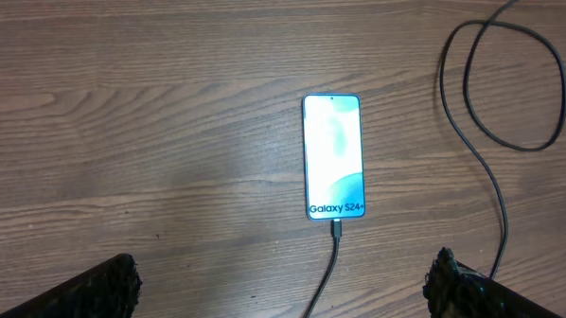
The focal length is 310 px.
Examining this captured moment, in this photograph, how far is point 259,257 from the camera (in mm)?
378

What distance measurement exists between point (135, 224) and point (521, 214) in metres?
0.527

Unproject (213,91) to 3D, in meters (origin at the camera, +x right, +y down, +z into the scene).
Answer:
(-0.086, -0.084, 0.387)

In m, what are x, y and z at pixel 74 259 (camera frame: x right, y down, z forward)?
(-0.236, 0.114, 0.348)

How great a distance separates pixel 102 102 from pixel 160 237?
17.3 centimetres

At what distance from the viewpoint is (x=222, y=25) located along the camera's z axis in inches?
15.56

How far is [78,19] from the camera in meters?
0.370

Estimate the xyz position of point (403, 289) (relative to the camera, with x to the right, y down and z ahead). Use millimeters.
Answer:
(161, 173, 401)

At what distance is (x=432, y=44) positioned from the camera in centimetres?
43.6

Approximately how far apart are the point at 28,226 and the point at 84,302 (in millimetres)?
363

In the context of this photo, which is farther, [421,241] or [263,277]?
[421,241]

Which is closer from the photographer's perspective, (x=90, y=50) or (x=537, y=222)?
(x=90, y=50)

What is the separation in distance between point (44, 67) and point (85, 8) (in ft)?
0.282

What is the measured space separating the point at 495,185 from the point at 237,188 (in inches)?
13.84

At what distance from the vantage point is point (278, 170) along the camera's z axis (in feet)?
1.279

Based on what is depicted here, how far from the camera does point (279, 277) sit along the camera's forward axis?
0.379 metres

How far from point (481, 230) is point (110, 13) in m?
0.566

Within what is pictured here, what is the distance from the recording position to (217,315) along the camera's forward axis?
1.197 feet

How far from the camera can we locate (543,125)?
453 millimetres

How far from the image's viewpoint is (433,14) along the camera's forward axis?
441mm

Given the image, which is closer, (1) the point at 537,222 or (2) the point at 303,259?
(2) the point at 303,259
